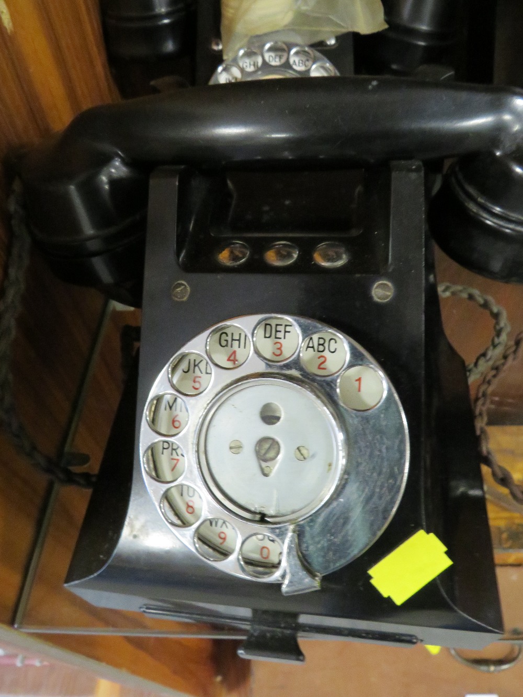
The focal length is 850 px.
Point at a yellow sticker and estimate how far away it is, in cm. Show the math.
Position in the image: (410, 567)
Edges: (378, 590), (442, 543)
Apparent size = √((442 − 378)² + (590 − 543)²) = 79 px
Actual size ≈ 2.2 cm
Depth = focal length × actual size ÷ apparent size = 850 × 2.2 ÷ 79 = 23.7 cm
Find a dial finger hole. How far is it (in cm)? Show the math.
Position in the image: (261, 556)
Edges: (258, 578), (264, 535)
Apparent size = √((264 − 258)² + (578 − 535)²) = 43 px
Actual size ≈ 1.3 cm
Depth = focal length × actual size ÷ apparent size = 850 × 1.3 ÷ 43 = 25.7 cm
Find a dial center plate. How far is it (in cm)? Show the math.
Position in the image: (271, 447)
Edges: (218, 399), (324, 498)
Apparent size = √((324 − 218)² + (498 − 399)²) = 145 px
Actual size ≈ 4.2 cm
Depth = focal length × actual size ÷ apparent size = 850 × 4.2 ÷ 145 = 24.6 cm
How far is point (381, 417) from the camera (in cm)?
24.2
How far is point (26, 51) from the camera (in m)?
0.281
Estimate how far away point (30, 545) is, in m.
0.303
